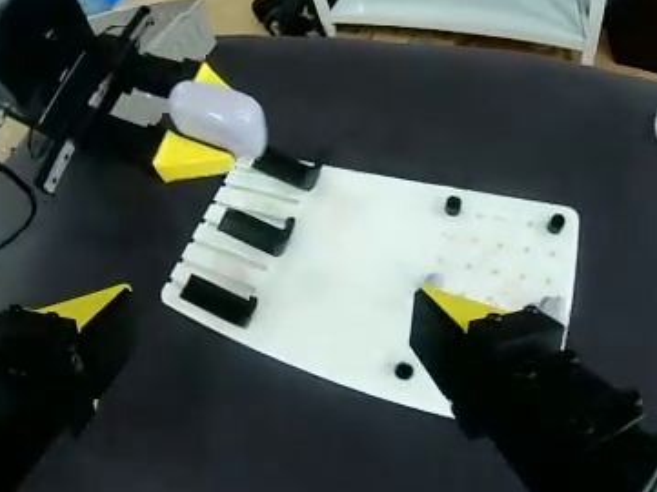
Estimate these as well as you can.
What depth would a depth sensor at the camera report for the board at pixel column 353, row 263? 27.7 centimeters
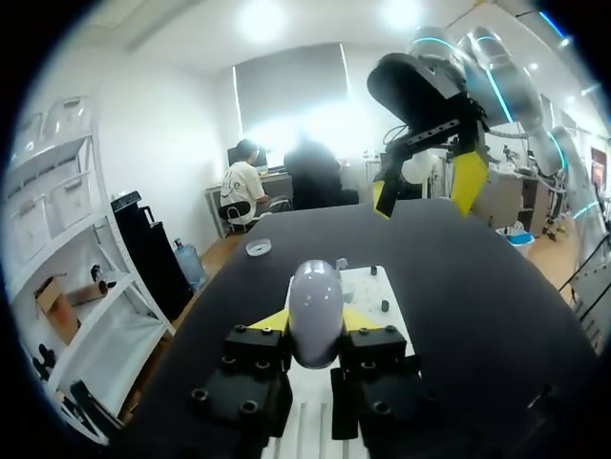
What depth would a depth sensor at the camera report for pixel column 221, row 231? 245.5 centimeters
